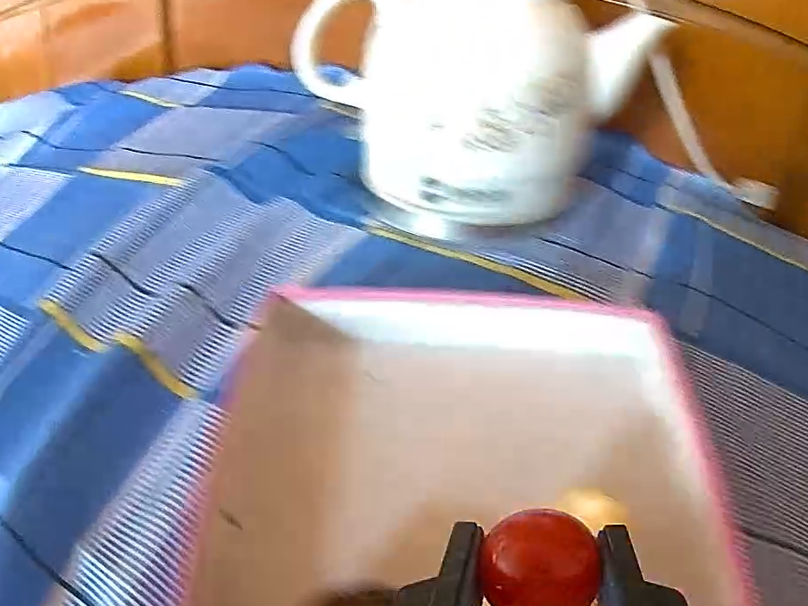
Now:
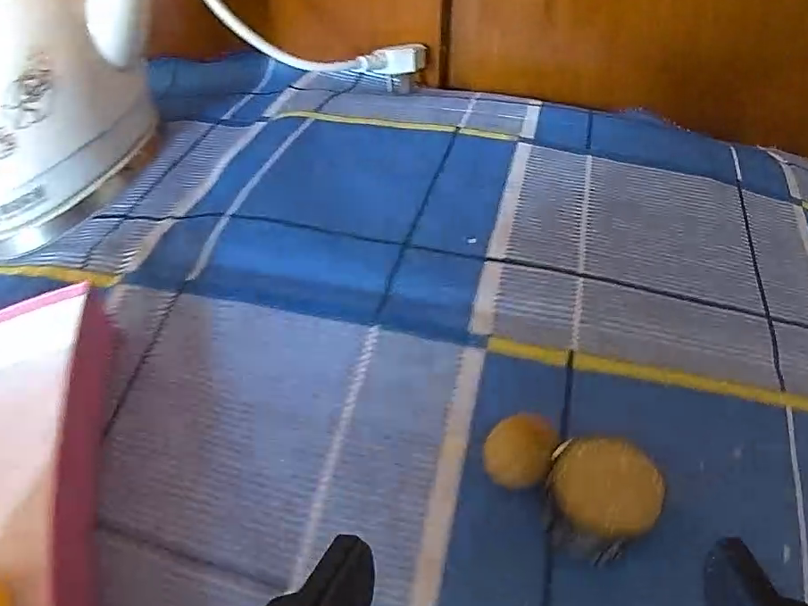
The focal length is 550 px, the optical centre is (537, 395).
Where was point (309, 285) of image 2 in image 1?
[776, 366]
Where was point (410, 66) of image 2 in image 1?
[765, 202]
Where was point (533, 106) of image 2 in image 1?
out of view
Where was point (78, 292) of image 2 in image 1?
[648, 315]
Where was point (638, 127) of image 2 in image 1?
out of view
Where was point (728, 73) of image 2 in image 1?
out of view
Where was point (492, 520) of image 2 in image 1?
out of view
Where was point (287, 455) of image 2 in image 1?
[803, 480]
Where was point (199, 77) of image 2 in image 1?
hidden
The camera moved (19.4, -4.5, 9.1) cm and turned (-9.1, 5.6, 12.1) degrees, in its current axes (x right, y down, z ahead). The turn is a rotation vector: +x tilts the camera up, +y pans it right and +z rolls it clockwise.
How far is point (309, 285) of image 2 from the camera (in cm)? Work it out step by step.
In image 1: (776, 366)
Lens distortion: too large to triangulate
Depth: about 21.2 cm
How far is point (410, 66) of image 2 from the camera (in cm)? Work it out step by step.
In image 1: (765, 202)
Lens distortion: too large to triangulate
Depth: about 30.9 cm
